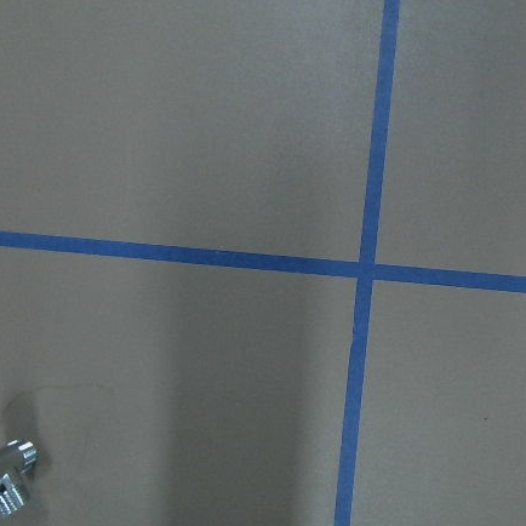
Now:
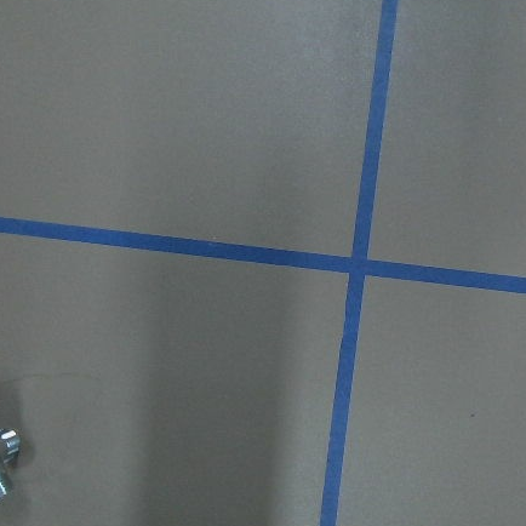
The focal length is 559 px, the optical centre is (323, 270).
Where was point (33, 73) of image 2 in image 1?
[39, 88]
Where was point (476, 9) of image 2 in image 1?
[480, 5]
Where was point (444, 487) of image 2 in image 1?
[459, 492]
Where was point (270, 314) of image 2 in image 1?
[280, 321]
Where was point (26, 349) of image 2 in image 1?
[40, 361]
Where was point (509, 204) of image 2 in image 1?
[519, 203]
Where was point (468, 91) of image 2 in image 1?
[474, 90]
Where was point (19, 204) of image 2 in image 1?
[30, 218]
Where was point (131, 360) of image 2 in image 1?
[143, 370]
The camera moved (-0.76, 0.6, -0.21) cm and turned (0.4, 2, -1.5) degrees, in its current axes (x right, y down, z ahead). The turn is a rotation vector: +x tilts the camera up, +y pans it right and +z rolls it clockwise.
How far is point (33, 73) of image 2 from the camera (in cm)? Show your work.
Match in image 1: (39, 88)
Lens distortion: small
Corrected for the turn = (39, 88) rotated by (-0.4, -2, 1.5) degrees = (20, 81)
Disparity in x = 20 - 33 = -13 px
Pixels from centre = 20 - 323 = -303 px
Depth = (focal length * move right - pixels from centre * move ahead) / disparity = (559 * (-0.76) - (-303) * (-0.21)) / (-13) = (-424.84 - 63.63) / (-13) = -488.47 / (-13) = 37.6 cm
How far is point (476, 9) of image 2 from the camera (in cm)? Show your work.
Match in image 1: (480, 5)
Lens distortion: small
Corrected for the turn = (480, 5) rotated by (-0.4, -2, 1.5) degrees = (465, 16)
Disparity in x = 465 - 476 = -11 px
Pixels from centre = 465 - 323 = 142 px
Depth = (focal length * move right - pixels from centre * move ahead) / disparity = (559 * (-0.76) - 142 * (-0.21)) / (-11) = (-424.84 - (-29.82)) / (-11) = -395.02 / (-11) = 35.9 cm
